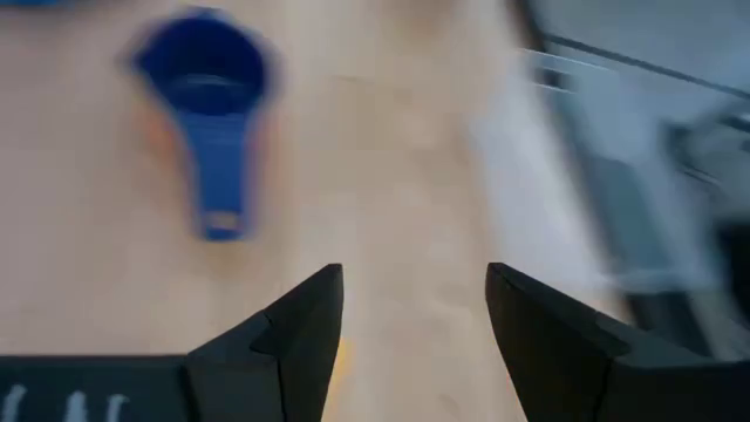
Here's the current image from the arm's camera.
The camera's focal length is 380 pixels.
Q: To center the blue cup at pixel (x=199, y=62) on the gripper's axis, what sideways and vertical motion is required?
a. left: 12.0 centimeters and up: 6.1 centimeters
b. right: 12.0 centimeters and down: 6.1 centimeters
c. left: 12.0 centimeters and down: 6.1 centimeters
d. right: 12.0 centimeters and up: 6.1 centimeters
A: a. left: 12.0 centimeters and up: 6.1 centimeters
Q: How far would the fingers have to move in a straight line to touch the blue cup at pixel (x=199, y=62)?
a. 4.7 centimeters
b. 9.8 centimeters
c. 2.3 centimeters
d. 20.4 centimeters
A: d. 20.4 centimeters
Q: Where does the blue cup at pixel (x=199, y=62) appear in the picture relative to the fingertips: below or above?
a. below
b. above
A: b. above
